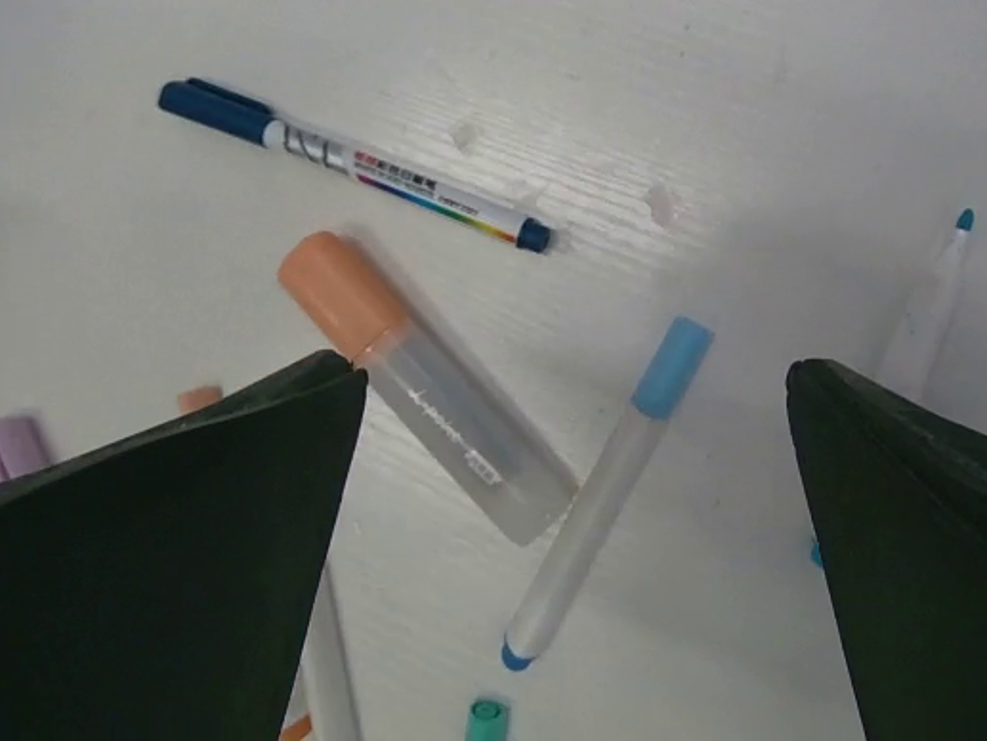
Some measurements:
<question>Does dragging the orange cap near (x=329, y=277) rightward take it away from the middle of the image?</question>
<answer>no</answer>
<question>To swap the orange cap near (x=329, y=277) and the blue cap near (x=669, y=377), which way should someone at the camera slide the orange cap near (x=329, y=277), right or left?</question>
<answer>right</answer>
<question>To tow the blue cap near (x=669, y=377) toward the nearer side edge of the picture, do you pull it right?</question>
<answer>yes</answer>
